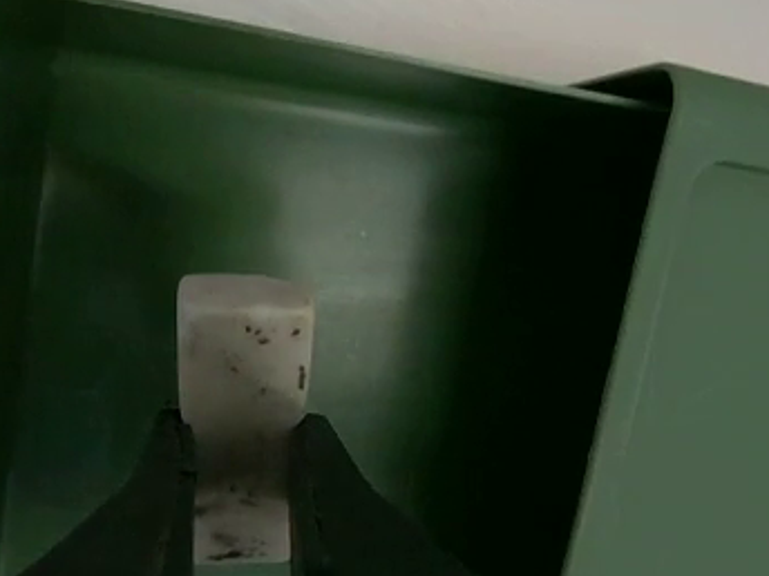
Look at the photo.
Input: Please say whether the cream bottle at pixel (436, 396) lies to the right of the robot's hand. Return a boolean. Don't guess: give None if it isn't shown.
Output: None
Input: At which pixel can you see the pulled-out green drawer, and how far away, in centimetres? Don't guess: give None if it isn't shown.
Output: (92, 202), 19cm
